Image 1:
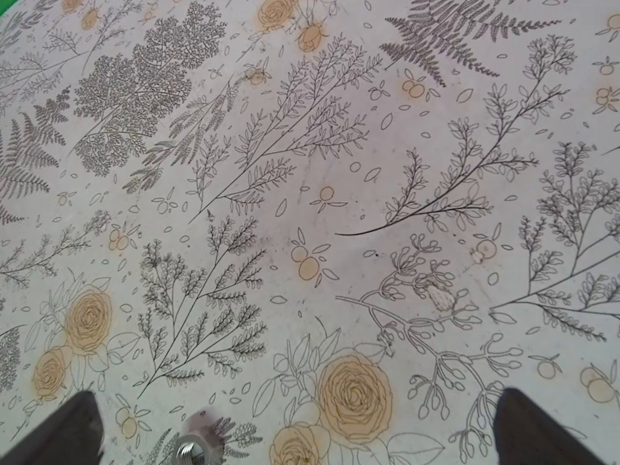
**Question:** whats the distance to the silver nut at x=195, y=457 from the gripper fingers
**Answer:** 0.164 m

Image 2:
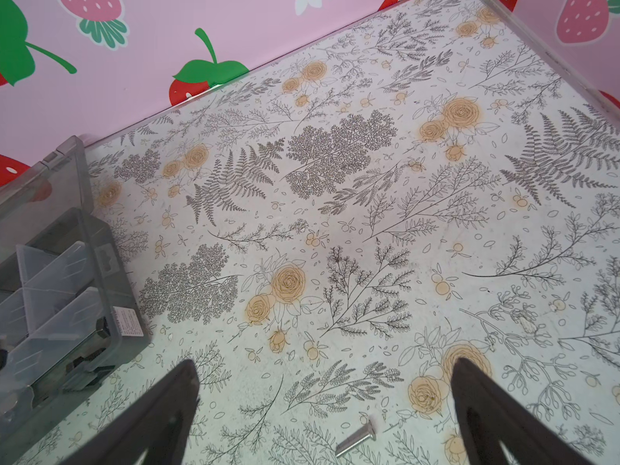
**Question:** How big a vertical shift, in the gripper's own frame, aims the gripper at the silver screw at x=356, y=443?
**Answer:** 0.161 m down

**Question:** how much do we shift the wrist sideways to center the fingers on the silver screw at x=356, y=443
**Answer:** 0.026 m right

